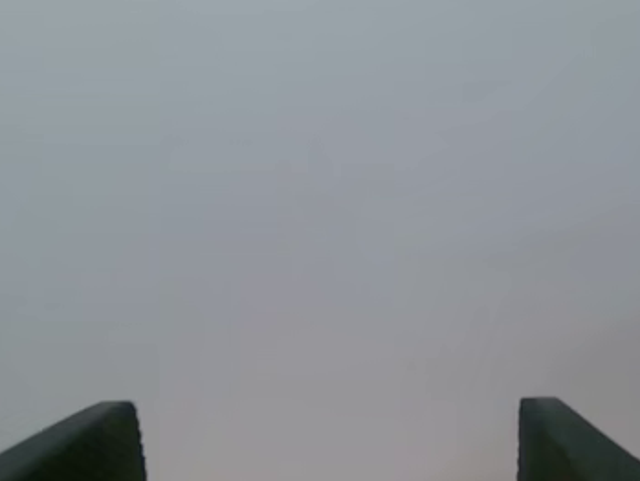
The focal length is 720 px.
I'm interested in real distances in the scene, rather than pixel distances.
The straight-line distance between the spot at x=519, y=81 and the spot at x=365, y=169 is 92 mm.
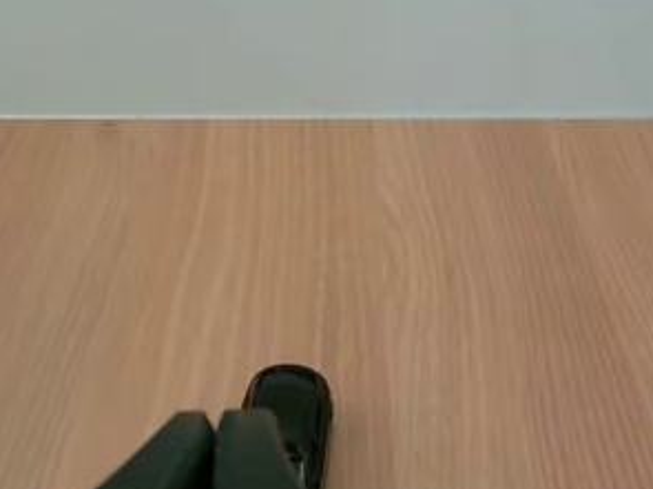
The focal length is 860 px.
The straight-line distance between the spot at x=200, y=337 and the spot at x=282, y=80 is 158 mm.
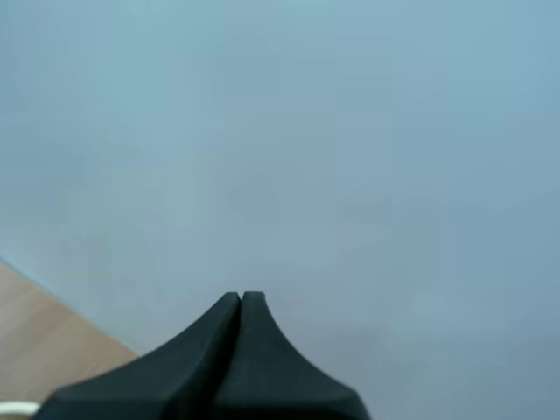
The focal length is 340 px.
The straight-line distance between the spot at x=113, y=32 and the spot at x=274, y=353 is 202 mm.
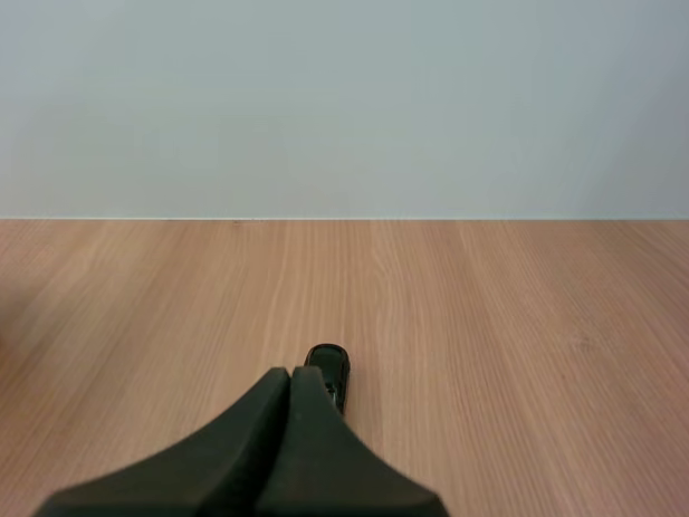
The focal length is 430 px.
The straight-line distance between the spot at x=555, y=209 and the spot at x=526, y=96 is 122 mm.
